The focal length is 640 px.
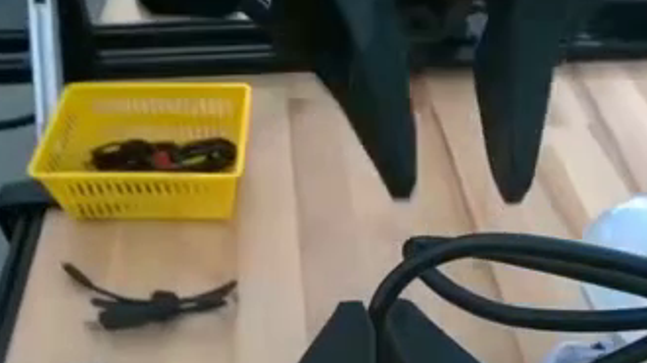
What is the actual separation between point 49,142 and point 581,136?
0.452m

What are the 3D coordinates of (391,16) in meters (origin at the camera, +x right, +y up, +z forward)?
(0.017, 0.042, 0.168)

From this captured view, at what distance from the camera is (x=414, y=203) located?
51.3 cm

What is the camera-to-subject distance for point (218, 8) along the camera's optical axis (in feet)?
0.707

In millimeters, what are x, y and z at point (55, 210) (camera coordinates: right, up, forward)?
(-213, -24, 500)

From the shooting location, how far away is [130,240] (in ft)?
1.568

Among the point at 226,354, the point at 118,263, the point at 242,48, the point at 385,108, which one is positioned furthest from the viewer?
the point at 242,48

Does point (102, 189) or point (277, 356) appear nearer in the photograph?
point (277, 356)

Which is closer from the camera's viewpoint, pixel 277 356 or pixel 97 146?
pixel 277 356

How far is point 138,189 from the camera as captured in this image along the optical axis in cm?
46.2

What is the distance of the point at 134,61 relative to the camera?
0.631 meters

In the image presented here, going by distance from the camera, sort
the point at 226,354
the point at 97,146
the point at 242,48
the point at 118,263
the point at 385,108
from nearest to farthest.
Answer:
the point at 385,108 < the point at 226,354 < the point at 118,263 < the point at 97,146 < the point at 242,48

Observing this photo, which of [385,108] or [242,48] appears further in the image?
[242,48]

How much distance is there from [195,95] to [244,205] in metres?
0.104

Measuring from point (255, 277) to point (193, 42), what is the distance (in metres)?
0.314

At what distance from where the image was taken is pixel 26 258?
18.28 inches

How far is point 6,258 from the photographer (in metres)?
0.462

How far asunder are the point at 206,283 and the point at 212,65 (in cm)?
26.6

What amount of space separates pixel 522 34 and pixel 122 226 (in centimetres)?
38.8

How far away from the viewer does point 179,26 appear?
67.2cm

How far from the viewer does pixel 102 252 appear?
18.42 inches

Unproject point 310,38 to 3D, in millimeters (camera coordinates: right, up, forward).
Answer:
(-4, 42, 190)
